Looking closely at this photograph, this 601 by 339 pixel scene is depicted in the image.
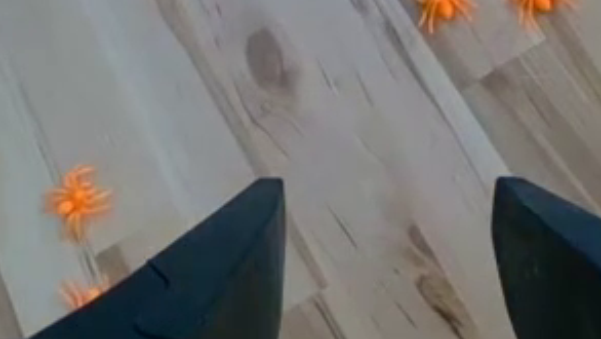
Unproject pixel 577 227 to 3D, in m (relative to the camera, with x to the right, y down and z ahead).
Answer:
(0.036, 0.007, 0.085)

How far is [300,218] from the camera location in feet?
0.952

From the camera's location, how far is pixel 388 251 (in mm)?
280

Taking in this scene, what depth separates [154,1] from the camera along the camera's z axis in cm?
32.2

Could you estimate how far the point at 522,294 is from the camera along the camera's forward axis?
0.312ft

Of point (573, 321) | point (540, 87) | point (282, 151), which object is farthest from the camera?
point (282, 151)

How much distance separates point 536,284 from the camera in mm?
89

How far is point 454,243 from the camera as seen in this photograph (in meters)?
0.274

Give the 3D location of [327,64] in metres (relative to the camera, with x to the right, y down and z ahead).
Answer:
(0.012, -0.047, 0.297)

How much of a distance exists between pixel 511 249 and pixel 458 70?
19.6 centimetres

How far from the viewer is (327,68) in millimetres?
297

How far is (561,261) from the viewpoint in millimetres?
81

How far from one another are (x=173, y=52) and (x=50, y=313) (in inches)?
5.10

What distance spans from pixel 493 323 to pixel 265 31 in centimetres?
16.0

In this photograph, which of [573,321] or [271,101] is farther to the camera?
[271,101]

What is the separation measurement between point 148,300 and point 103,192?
0.257 metres

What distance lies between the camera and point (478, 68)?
11.04 inches

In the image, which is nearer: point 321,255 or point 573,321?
point 573,321

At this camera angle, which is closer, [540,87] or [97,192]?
[540,87]

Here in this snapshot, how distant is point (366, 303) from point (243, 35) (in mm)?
131

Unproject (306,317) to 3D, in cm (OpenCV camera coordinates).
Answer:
(0.3, 6.0, 28.5)

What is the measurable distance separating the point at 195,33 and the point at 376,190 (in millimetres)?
113

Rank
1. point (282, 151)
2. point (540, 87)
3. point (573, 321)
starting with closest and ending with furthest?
1. point (573, 321)
2. point (540, 87)
3. point (282, 151)
